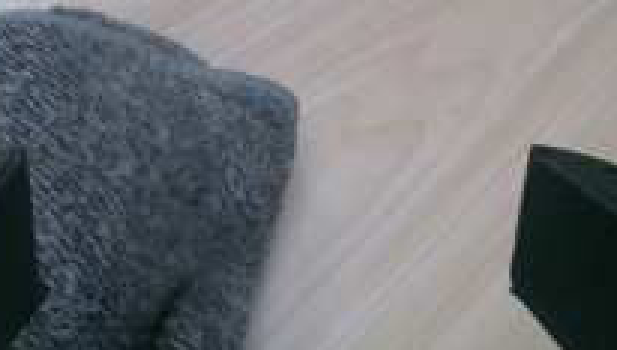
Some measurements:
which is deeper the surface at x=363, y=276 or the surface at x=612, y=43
The surface at x=612, y=43 is farther.

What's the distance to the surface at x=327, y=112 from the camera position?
Roughly 215 millimeters from the viewpoint.

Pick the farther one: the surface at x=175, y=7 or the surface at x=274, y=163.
The surface at x=175, y=7 is further.

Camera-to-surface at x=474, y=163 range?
216 millimeters or so.

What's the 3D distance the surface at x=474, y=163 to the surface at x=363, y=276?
About 56 millimeters apart.

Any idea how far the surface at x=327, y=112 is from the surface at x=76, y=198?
Somewhere around 103 millimeters.

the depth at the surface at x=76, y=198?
Depth: 131 millimeters.

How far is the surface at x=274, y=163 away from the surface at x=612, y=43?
Best guess: 153 millimeters.

